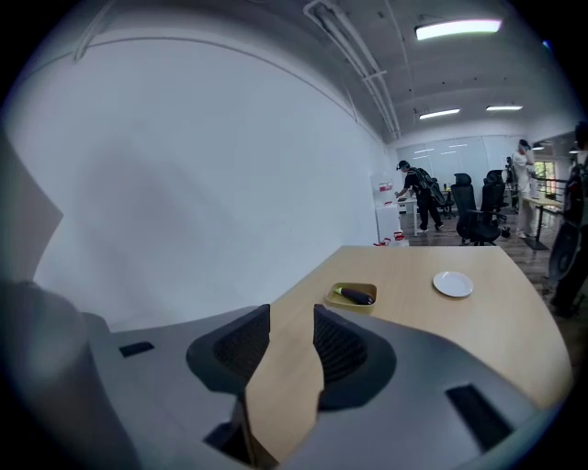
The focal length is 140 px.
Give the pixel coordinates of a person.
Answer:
(416, 186)

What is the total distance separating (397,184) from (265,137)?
458.2 centimetres

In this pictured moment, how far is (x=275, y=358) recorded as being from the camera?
30.2cm

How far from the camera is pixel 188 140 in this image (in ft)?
1.112

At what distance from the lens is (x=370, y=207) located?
154.2 cm

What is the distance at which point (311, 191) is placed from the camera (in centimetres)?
76.3

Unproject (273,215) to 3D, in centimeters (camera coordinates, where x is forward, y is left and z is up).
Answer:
(57.9, 9.0, 8.2)

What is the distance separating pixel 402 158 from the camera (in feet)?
10.557

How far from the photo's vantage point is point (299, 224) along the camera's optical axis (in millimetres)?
684

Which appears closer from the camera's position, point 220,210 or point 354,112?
point 220,210

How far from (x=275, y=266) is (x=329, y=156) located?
0.852 metres

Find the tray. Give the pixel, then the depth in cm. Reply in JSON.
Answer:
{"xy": [336, 296], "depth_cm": 47.1}

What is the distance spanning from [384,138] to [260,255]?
16.520 feet

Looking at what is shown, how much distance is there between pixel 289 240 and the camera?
0.639 metres

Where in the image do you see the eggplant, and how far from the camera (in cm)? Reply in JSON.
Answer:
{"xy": [356, 295], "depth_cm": 41.7}

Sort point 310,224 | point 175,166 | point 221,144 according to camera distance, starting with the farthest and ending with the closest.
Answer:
point 310,224 > point 221,144 > point 175,166

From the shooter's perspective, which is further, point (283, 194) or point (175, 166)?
point (283, 194)

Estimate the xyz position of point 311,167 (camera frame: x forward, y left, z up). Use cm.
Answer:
(77.1, -10.2, 39.8)

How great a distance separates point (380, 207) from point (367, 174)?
453mm

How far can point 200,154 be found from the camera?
1.223 ft
